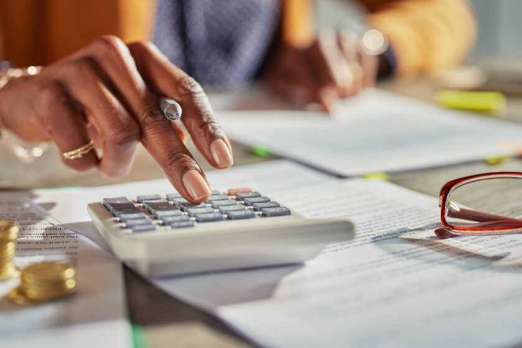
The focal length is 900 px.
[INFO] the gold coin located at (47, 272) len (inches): 1.1
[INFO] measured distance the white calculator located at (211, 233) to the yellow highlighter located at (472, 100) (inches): 22.2
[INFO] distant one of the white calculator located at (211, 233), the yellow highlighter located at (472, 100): yellow highlighter
